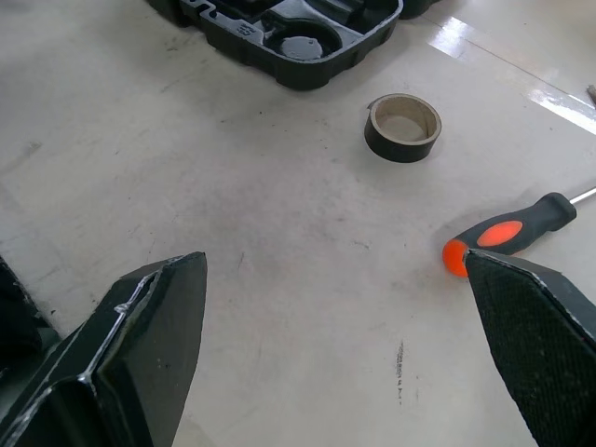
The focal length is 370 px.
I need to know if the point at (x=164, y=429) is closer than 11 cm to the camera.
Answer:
Yes.
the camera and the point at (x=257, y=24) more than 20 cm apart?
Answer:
Yes.
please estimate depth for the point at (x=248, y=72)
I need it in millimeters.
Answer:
The camera is 284 mm from the point at (x=248, y=72).
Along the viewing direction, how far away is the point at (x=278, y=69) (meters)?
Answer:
0.270 m or so.
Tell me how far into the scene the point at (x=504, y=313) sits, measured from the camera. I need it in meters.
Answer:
It's about 0.082 m away.
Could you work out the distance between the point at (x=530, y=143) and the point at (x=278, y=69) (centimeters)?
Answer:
My estimate is 18.8 cm.
